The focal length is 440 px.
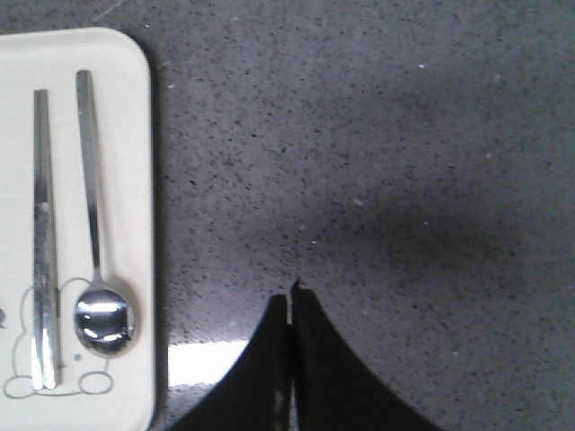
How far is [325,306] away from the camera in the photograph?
0.275 m

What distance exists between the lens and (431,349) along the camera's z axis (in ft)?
0.887

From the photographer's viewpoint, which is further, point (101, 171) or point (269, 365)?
point (101, 171)

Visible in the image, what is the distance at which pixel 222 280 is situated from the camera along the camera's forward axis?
0.278 metres

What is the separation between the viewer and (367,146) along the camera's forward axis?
28.4 centimetres

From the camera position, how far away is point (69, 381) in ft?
0.895

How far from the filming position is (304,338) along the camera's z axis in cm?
9.0

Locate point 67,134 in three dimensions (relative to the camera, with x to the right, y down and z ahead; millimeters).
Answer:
(-140, -46, 288)

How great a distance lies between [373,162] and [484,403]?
16.0cm

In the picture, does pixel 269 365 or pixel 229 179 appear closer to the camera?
pixel 269 365

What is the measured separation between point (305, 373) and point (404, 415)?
0.021m

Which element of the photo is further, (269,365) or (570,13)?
(570,13)

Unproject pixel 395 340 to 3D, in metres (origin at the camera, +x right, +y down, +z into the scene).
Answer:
(0.068, 0.083, 0.271)

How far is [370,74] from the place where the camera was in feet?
0.949

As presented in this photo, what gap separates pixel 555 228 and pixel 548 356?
0.253 feet

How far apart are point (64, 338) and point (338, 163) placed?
202 mm

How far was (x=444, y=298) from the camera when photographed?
27.3 cm

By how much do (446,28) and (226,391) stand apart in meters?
0.287

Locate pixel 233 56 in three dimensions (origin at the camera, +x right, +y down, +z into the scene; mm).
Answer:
(-34, -98, 293)

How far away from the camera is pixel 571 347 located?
26.8 centimetres

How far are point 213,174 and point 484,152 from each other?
0.173 metres
